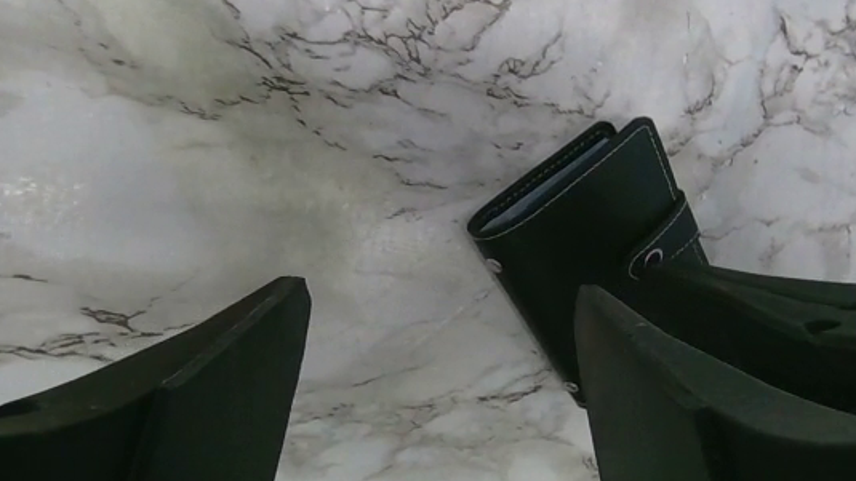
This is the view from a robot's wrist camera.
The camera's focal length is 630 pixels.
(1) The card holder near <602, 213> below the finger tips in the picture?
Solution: no
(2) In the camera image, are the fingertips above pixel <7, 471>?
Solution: yes
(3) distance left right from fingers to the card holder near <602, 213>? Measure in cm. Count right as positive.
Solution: 5.9
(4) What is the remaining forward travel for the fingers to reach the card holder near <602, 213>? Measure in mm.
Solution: 72
